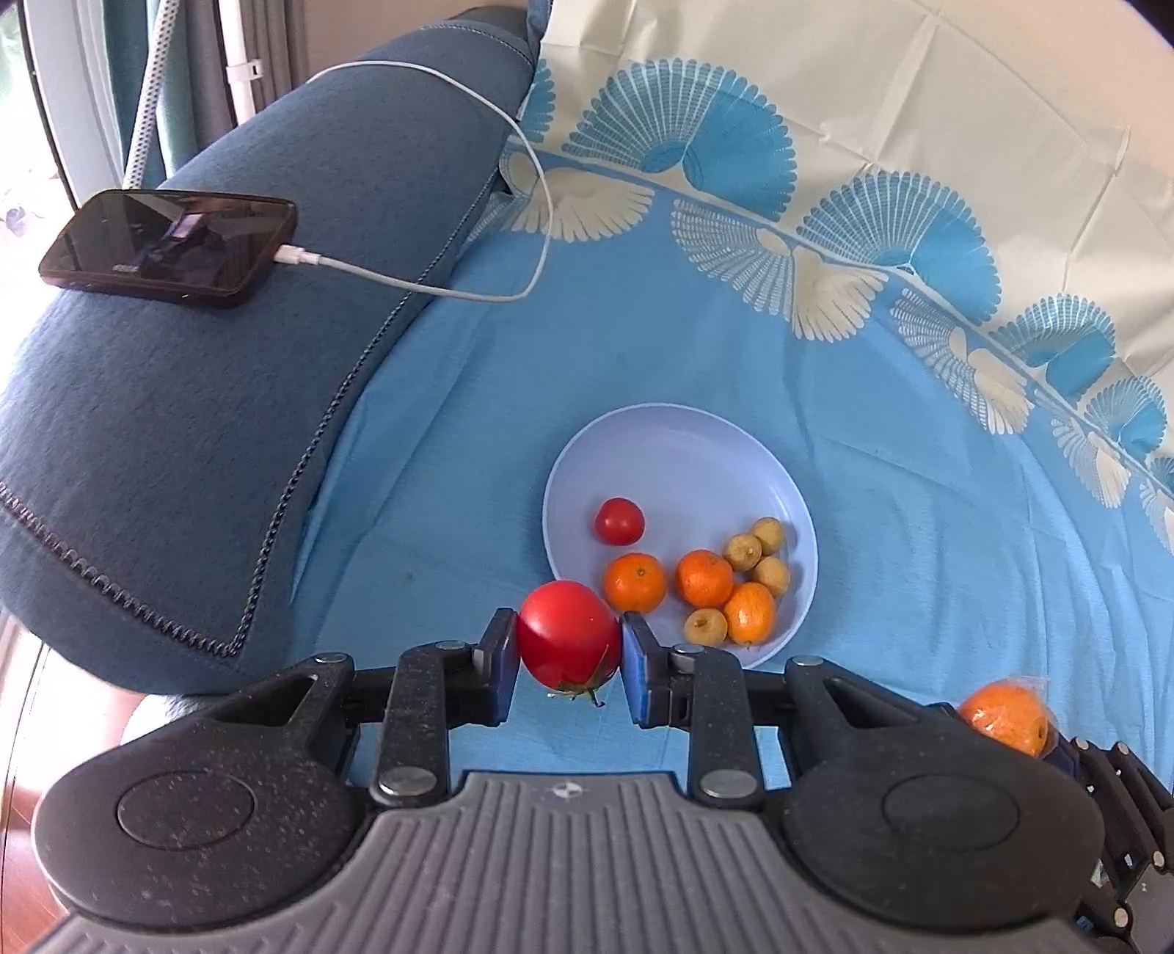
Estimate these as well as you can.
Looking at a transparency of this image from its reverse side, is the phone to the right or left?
right
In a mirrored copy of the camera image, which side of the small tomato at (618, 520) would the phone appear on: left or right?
right
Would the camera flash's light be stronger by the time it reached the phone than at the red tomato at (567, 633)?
no
